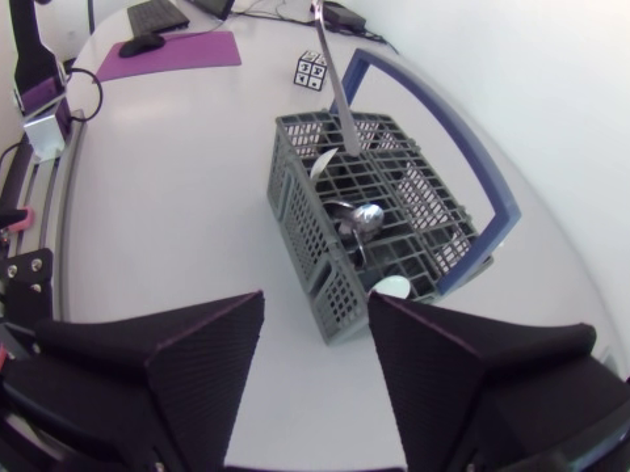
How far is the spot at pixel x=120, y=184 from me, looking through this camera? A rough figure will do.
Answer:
0.34 metres
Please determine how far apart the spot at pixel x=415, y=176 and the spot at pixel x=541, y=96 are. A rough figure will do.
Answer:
0.54 metres
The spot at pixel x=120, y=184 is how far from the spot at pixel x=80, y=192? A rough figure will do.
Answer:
0.06 metres
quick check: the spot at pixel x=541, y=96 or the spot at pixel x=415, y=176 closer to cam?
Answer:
the spot at pixel x=415, y=176
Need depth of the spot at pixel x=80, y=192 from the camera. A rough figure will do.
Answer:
0.32 metres
